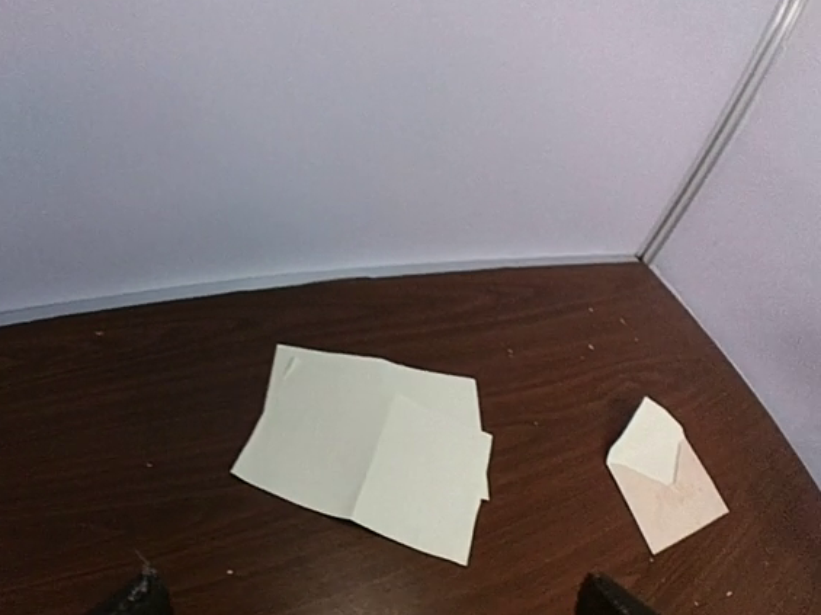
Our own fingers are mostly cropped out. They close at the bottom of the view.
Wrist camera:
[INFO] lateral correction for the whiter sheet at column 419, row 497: Right.
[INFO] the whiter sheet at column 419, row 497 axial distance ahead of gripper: 0.25 m.
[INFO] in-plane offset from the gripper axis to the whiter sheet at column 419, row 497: Right: 0.04 m, then down: 0.19 m.
